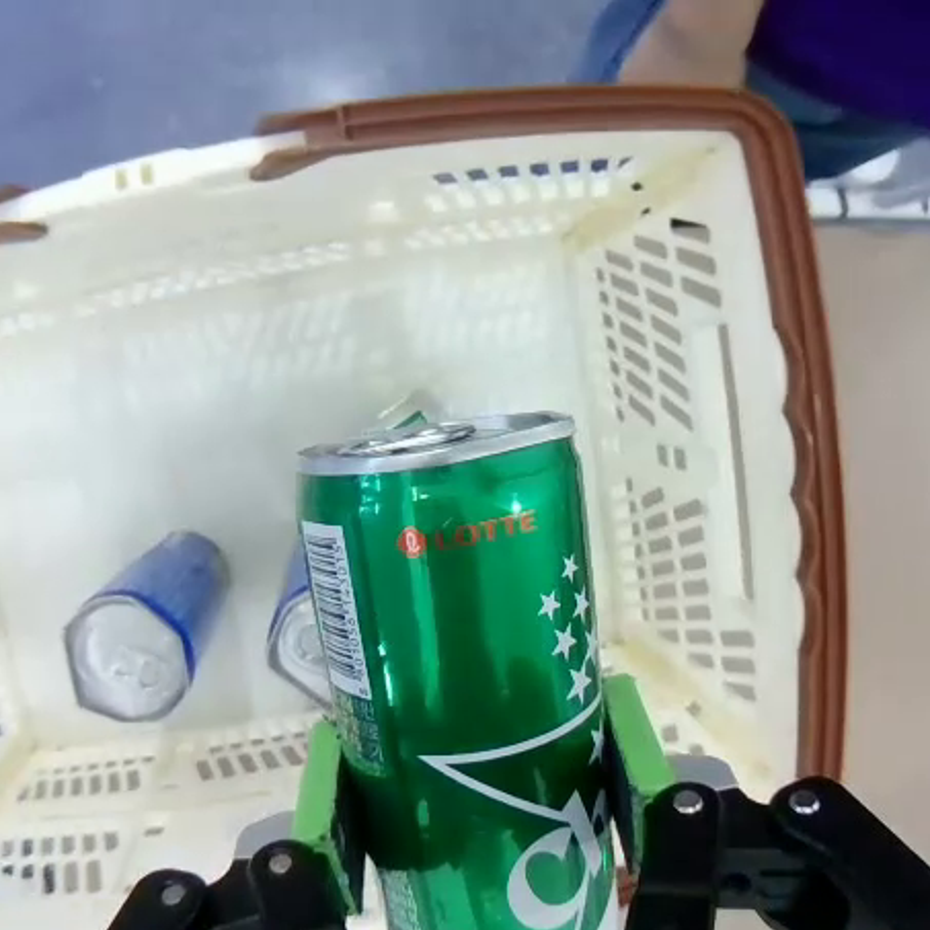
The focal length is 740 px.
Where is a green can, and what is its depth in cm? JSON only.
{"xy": [465, 680], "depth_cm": 10.6}
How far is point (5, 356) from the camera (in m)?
0.353
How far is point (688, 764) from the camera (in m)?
0.115
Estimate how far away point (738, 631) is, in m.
0.275
